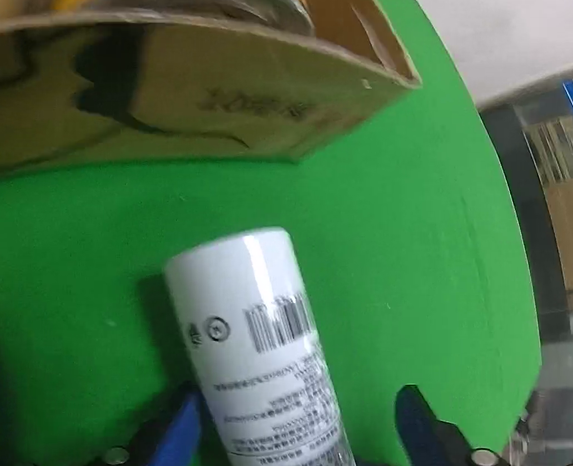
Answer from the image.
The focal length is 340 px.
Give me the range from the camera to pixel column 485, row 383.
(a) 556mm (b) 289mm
(b) 289mm
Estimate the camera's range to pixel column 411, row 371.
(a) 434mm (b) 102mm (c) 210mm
(c) 210mm
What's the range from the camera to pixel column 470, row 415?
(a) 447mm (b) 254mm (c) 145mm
(b) 254mm
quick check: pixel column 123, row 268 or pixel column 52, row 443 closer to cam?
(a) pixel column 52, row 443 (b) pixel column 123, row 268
(a) pixel column 52, row 443
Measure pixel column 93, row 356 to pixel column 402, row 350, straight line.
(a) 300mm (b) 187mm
(b) 187mm
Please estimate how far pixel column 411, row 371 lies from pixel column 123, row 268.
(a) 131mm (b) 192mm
(b) 192mm
